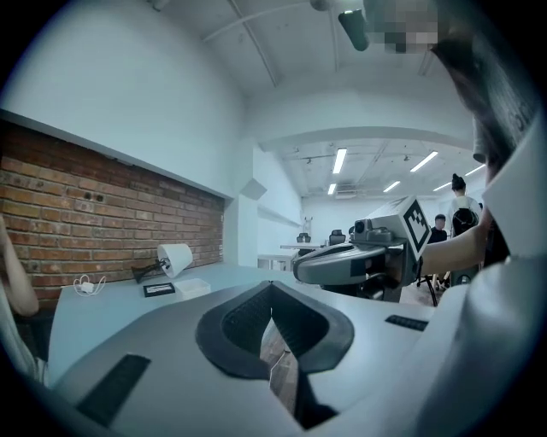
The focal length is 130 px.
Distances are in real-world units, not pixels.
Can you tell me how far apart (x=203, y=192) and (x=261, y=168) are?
2.402ft

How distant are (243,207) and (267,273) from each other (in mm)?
728

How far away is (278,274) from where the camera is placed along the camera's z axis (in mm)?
962

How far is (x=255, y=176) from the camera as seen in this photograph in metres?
1.326

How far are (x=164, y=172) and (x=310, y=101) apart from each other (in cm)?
172.8

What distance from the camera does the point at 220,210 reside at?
130.2 cm

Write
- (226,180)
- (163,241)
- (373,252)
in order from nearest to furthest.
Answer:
(373,252) → (163,241) → (226,180)

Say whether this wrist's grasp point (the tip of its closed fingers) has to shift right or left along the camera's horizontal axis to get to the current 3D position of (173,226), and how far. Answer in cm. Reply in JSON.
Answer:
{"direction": "left", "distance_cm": 71.4}

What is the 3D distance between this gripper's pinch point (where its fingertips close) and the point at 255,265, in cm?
151.9

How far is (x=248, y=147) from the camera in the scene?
4.418 ft

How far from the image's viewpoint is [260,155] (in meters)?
1.468

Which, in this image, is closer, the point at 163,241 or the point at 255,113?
the point at 163,241

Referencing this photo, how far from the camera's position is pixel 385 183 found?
4.222 m

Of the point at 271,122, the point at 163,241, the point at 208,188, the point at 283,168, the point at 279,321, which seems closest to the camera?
the point at 279,321

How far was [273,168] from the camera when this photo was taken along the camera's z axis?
8.416ft

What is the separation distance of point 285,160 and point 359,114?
2.411 m

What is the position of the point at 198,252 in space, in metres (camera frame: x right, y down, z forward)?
(-0.622, 0.290, 0.994)

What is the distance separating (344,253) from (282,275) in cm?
89.9

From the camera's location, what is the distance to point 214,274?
0.838 metres

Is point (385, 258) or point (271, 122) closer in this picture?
point (385, 258)

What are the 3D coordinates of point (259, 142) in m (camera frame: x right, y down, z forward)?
(-0.150, -0.901, 1.409)

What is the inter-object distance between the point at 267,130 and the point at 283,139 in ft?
0.802

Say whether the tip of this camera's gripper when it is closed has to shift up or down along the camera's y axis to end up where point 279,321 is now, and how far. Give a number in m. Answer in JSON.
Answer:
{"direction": "down", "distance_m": 0.032}

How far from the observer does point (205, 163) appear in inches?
37.07

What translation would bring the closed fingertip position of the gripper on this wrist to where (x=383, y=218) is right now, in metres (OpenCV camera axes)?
(0.132, -0.053, 0.023)

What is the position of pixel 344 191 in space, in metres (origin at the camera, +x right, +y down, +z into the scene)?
(2.938, -1.091, 4.826)
